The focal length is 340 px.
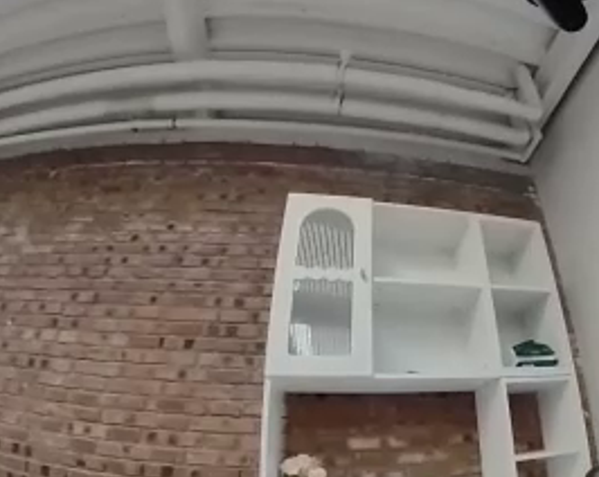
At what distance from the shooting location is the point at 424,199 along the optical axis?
168.7cm

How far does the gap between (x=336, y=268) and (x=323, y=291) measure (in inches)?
3.37

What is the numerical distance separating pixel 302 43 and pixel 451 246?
1.35m

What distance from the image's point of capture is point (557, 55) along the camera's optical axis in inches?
54.60

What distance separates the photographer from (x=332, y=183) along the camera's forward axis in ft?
5.80

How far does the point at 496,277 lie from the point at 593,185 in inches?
27.56

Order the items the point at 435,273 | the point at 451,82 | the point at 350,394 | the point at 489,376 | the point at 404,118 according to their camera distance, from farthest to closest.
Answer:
the point at 451,82 → the point at 404,118 → the point at 435,273 → the point at 350,394 → the point at 489,376

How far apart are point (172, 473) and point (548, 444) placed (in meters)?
1.39

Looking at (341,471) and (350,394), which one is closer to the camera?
(341,471)

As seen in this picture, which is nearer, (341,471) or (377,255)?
(341,471)

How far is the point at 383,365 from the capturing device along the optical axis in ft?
3.75

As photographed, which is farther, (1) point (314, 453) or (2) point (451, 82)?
(2) point (451, 82)

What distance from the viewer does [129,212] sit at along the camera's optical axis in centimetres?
175.0

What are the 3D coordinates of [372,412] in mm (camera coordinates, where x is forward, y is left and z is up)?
(1121, -239, -635)

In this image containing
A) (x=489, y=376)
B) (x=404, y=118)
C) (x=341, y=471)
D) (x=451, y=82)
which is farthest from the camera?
(x=451, y=82)

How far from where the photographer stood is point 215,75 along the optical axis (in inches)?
63.12

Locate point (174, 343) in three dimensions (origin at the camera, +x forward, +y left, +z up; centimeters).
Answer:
(135.4, 50.8, -39.2)

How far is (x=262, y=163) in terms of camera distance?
1.88 m

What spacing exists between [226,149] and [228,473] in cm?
156.0

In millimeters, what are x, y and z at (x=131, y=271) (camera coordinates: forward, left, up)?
(1559, 749, -122)

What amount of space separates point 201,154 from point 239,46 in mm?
623

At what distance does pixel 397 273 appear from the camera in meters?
1.34

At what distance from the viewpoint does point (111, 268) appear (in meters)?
1.58
